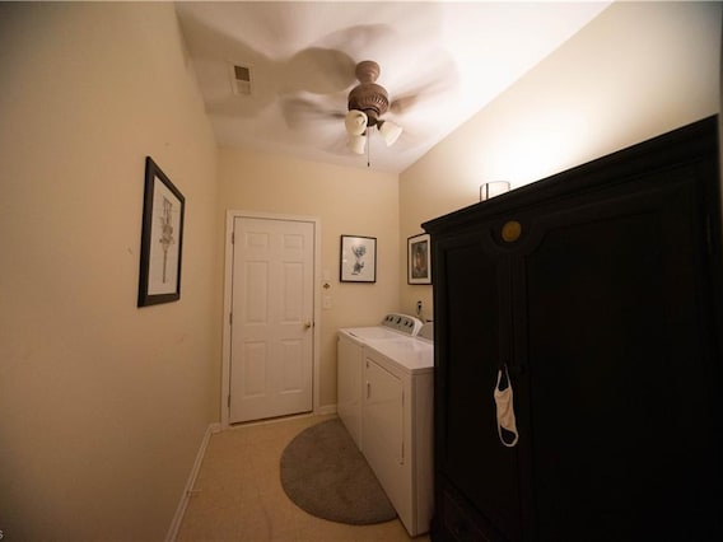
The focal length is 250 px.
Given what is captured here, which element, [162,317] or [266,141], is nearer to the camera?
[162,317]

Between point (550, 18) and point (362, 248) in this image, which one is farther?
point (362, 248)

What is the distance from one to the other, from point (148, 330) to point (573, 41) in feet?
8.34

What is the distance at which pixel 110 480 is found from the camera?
0.78m

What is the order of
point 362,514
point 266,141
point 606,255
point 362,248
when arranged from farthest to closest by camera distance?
point 362,248
point 266,141
point 362,514
point 606,255

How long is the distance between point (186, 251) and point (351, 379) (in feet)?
5.32

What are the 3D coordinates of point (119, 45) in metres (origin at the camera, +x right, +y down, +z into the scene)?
(-0.81, -0.76, 0.81)

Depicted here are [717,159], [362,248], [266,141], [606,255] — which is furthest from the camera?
[362,248]

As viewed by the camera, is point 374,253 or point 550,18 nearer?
point 550,18

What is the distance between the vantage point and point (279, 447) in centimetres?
207

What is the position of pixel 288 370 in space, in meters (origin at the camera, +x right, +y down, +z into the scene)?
(-0.75, 1.02, 2.52)

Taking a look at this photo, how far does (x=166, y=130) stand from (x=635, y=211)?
1819 mm

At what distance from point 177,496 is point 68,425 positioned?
116 centimetres

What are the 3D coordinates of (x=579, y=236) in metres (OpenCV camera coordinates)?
(0.66, -0.11, 0.77)

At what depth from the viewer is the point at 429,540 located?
1355mm

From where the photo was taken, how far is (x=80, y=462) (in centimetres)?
66

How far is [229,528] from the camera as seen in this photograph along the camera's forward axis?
1.36m

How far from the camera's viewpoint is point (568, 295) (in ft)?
2.60

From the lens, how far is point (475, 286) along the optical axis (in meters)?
1.10

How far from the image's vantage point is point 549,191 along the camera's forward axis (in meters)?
0.84

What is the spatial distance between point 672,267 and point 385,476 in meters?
1.76

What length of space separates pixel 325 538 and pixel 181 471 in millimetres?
915

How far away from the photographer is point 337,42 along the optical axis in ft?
4.50
